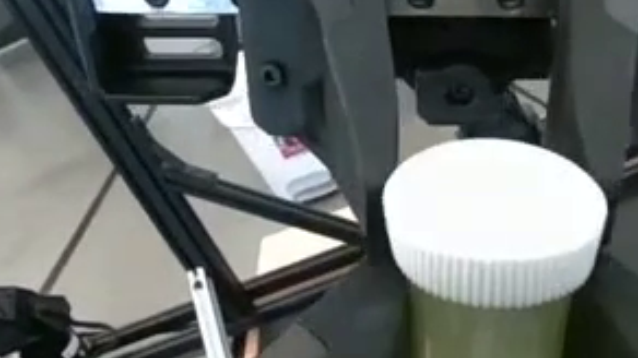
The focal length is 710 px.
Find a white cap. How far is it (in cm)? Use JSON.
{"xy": [492, 204], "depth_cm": 9.0}
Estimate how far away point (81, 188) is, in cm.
363.1
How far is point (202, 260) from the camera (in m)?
0.793
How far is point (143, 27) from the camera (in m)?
0.172
